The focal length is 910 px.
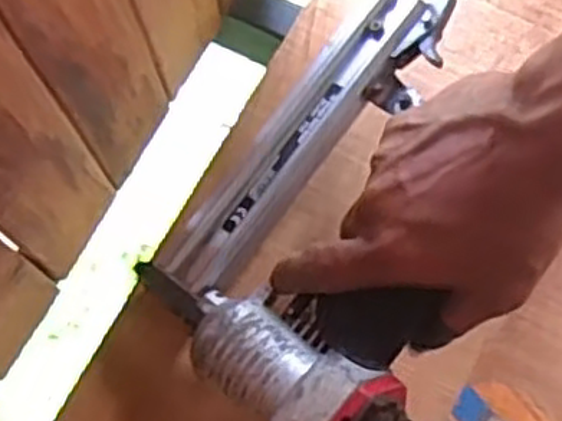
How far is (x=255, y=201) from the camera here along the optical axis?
479 mm

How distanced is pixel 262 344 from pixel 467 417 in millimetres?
143

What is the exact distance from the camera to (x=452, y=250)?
0.387 metres

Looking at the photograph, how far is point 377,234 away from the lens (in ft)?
1.297

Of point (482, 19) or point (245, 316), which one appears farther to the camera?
point (482, 19)

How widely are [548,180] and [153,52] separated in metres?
0.253

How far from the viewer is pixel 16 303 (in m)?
0.504

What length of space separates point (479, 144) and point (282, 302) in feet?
0.436

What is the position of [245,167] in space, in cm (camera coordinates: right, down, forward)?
(-2.0, -2.4, 49.8)

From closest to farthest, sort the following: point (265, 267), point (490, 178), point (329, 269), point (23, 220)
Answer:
point (490, 178) → point (329, 269) → point (23, 220) → point (265, 267)

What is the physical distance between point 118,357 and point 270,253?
0.103 m

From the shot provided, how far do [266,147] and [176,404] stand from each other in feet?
0.491

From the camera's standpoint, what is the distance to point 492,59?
550 mm

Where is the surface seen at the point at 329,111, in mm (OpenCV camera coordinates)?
(26, -53, 483)

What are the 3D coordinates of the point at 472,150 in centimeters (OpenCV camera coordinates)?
(8.1, -2.6, 38.3)

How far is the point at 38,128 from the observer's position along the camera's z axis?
44.6 centimetres

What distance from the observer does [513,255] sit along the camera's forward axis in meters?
0.385

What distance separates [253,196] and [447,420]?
16.2cm

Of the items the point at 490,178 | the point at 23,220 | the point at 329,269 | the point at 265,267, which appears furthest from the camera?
the point at 265,267

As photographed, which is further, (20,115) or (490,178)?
(20,115)

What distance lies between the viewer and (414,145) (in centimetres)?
39.6

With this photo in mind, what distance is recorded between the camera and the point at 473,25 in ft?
1.818

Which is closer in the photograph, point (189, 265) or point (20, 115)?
point (20, 115)
